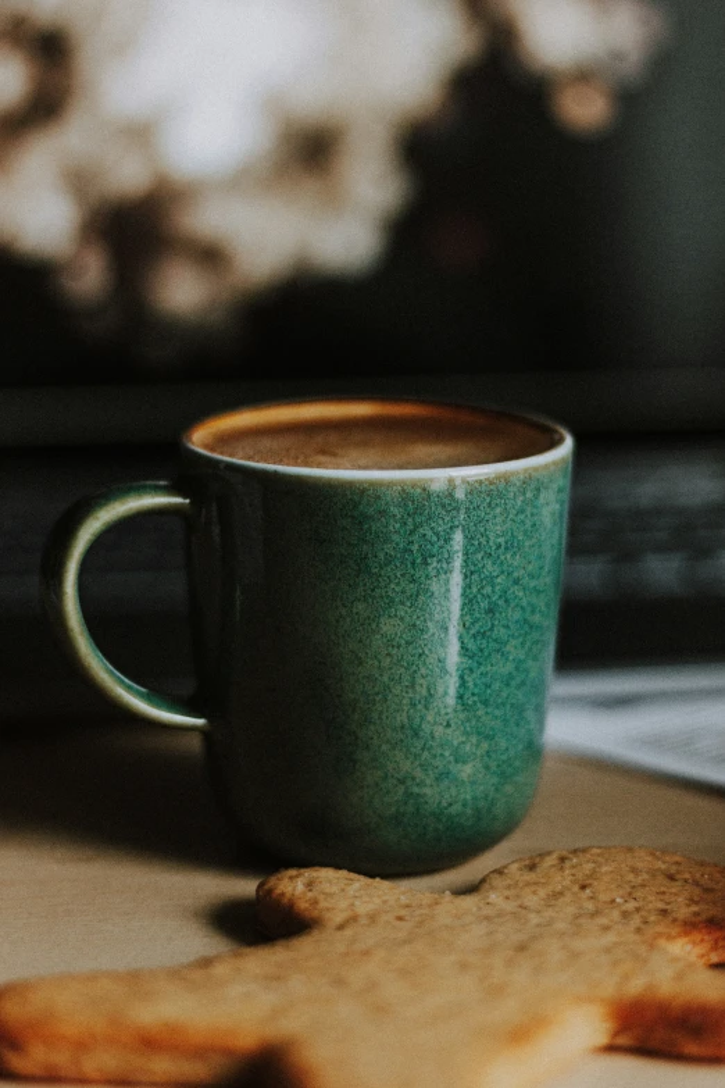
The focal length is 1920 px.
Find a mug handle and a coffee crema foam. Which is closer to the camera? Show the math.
Mug handle: at (68, 596), depth ≈ 40.1 cm
Coffee crema foam: at (372, 437), depth ≈ 45.2 cm
Comparison: 40.1 < 45.2
Answer: mug handle
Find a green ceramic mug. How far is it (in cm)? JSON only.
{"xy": [356, 620], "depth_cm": 39.2}
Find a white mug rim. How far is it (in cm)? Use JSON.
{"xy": [392, 474], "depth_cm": 38.4}
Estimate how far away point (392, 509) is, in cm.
38.6
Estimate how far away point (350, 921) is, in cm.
36.9
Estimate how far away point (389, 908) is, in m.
0.376
